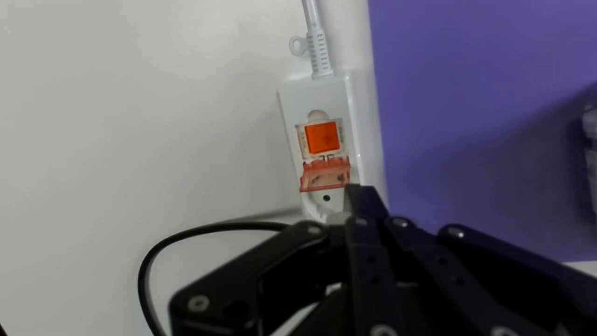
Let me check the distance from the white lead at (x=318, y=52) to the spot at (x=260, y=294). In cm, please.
18.2
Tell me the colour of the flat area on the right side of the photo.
It is purple.
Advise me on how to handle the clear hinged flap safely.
Swing it gently about its hinge without forcing it, so the thin plastic doesn't crack.
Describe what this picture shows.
A black robotic gripper reaches toward a white power strip or switch unit with an orange button and a flipped-open translucent reddish cover, on a pale surface beside a purple area.
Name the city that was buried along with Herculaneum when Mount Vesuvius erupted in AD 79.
The city was Pompeii.
